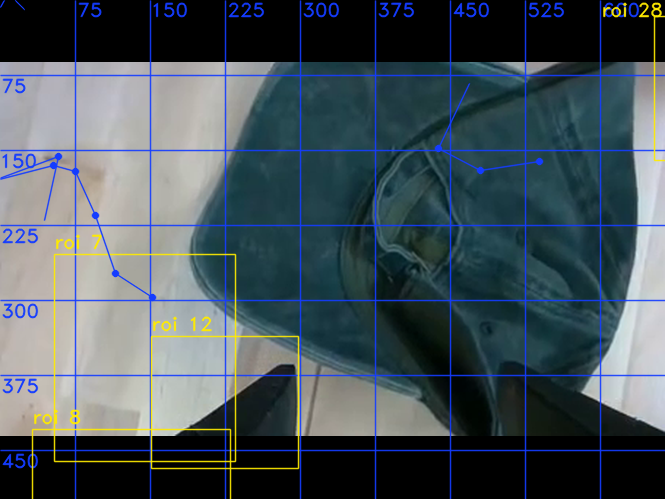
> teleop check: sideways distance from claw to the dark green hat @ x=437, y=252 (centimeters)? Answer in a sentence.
To be in line with the dark green hat @ x=437, y=252, the fingertips should slide 3.1 centimetres right.
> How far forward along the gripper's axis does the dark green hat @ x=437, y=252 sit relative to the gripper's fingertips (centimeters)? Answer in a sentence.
The approach depth from the fingertips to the dark green hat @ x=437, y=252 is about 16.0 centimetres.
